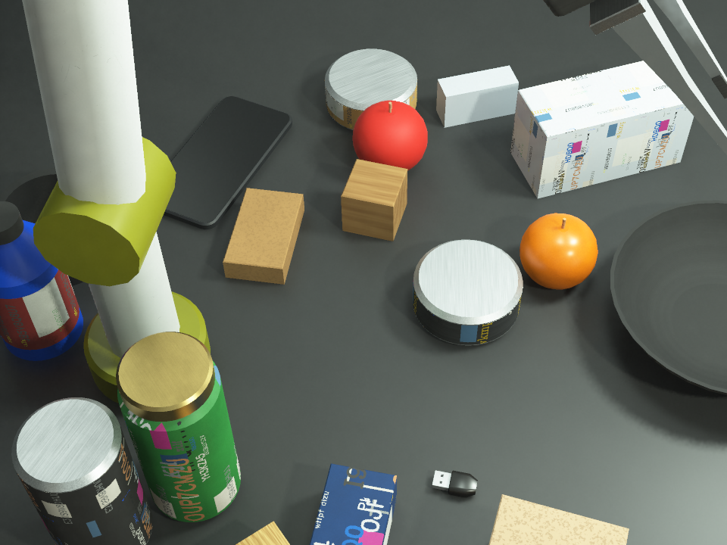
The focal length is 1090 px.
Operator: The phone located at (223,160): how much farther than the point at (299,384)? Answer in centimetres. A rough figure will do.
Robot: 14 centimeters
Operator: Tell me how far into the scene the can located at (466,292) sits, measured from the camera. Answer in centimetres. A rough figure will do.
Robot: 83 centimeters
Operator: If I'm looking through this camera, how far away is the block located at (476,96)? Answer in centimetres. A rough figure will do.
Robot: 98 centimeters
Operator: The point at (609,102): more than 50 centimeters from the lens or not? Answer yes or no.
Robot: yes
